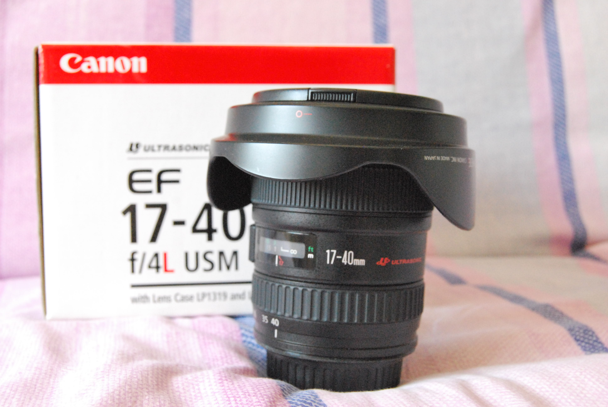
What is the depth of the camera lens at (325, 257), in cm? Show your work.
Endpoints: (341, 89), (341, 391)
True size ≈ 13.1 cm
Size in the image = 391 − 89 = 302 px
Focal length ≈ 780 px
Distance = focal length × true size / size in the image = 780 × 13.1 / 302 = 33.8 cm
